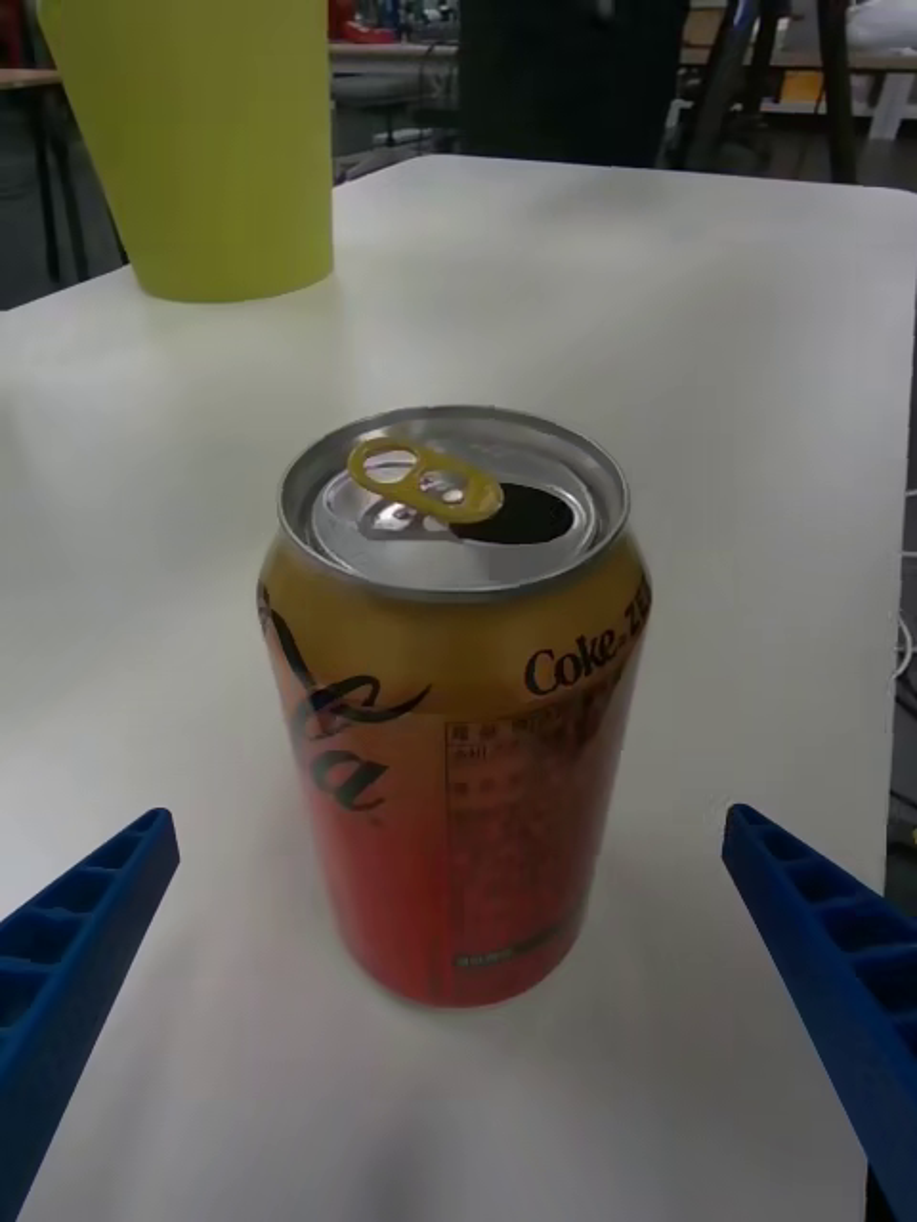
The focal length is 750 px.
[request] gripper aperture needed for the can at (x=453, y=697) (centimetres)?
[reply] 6.1 centimetres
